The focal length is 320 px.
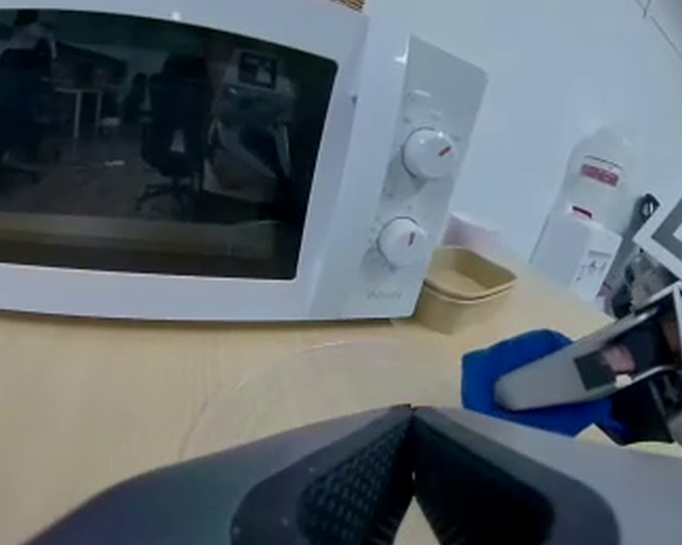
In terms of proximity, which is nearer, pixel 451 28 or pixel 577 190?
pixel 451 28

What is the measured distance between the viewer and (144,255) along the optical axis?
21.9 cm

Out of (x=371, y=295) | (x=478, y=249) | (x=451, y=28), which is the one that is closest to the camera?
(x=371, y=295)

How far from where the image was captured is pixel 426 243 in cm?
25.8

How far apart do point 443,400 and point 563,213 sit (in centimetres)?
157.6

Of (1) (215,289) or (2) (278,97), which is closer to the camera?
(2) (278,97)

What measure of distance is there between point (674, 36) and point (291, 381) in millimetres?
2809

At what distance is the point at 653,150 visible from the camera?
137.9cm

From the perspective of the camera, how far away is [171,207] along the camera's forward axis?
210mm

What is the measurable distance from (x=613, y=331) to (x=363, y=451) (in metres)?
0.141

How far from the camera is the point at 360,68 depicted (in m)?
0.185

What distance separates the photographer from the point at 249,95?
187 millimetres

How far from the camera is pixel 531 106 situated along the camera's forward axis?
1.115 metres

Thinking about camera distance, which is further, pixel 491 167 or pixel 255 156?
pixel 491 167

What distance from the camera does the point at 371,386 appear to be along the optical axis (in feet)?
0.800

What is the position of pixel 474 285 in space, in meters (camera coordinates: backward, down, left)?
(-0.431, 0.020, -0.191)

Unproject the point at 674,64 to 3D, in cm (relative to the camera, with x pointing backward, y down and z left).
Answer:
(-112.1, -139.6, -213.9)

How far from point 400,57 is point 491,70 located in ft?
3.912

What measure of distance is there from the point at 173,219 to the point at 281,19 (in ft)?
0.482

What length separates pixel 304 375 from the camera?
24.3cm

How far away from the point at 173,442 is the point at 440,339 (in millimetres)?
249

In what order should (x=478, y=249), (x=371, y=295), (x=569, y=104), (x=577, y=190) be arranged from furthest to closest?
(x=577, y=190)
(x=569, y=104)
(x=478, y=249)
(x=371, y=295)

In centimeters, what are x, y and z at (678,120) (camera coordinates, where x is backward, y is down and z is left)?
(-132.5, -108.3, -235.8)
